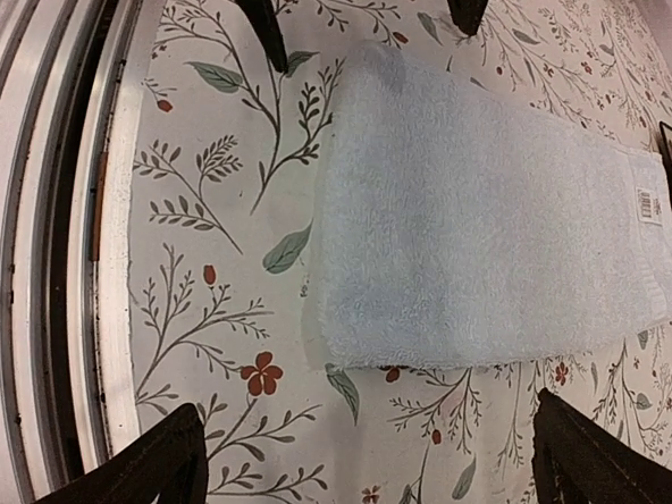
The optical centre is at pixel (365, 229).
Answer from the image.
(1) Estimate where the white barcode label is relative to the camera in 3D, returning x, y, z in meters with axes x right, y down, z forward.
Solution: 0.253, -0.023, 0.280
